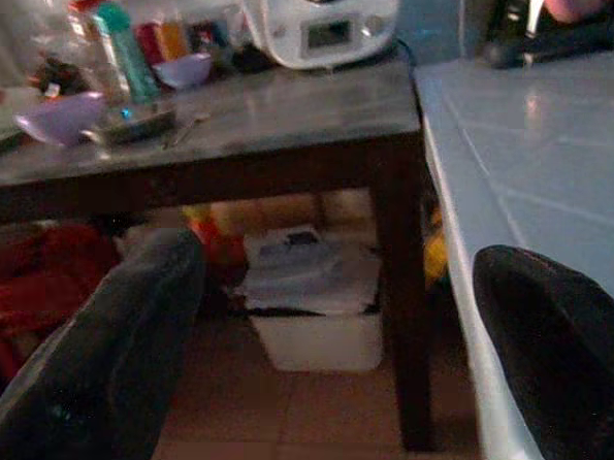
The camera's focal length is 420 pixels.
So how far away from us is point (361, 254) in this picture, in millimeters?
I'd estimate 1044 mm.
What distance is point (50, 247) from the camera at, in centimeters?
95.0 cm or so.
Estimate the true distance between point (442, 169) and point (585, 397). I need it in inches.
approx 10.6 in
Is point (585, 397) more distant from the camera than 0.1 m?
no
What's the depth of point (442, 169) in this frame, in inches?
Point (442, 169) sits about 12.5 in away.
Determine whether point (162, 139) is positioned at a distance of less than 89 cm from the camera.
yes
